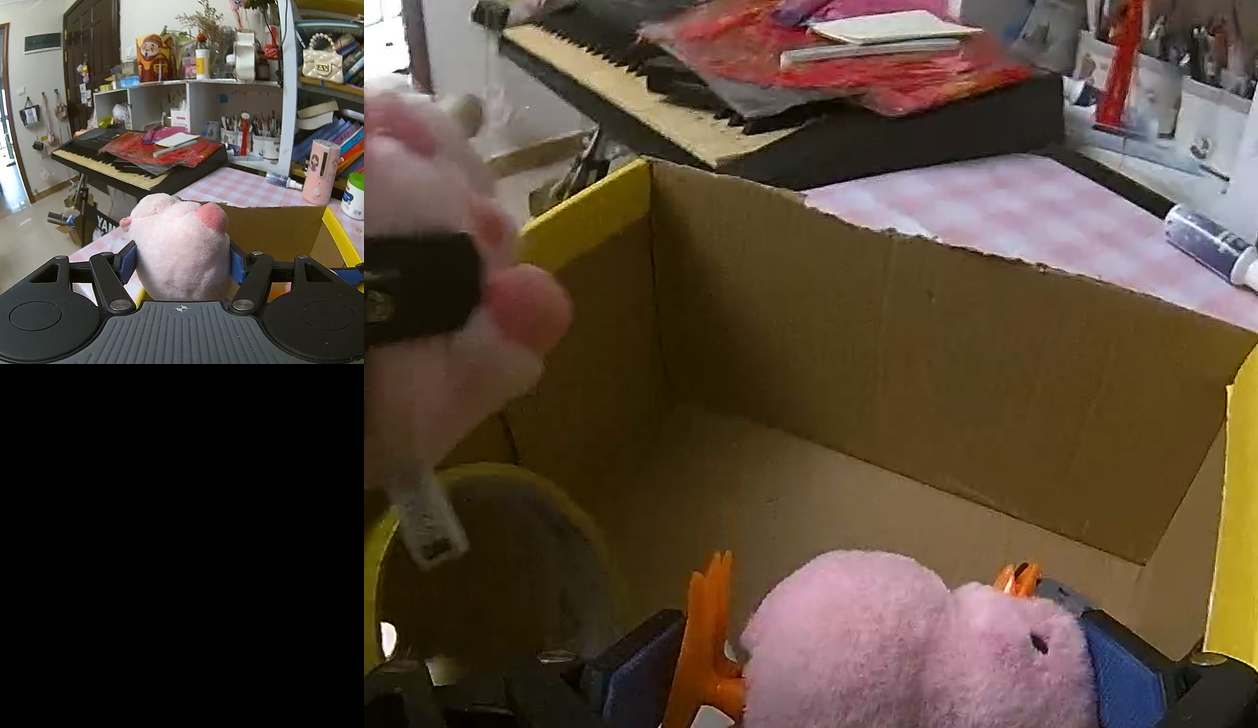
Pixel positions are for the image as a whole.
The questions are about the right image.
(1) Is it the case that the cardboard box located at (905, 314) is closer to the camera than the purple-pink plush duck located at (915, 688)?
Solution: nope
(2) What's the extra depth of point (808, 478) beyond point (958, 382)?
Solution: about 4.2 cm
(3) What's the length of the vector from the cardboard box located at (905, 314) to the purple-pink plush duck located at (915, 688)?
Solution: about 16.6 cm
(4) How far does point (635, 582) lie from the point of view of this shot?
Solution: about 26.0 cm
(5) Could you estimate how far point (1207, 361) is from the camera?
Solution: about 20.4 cm
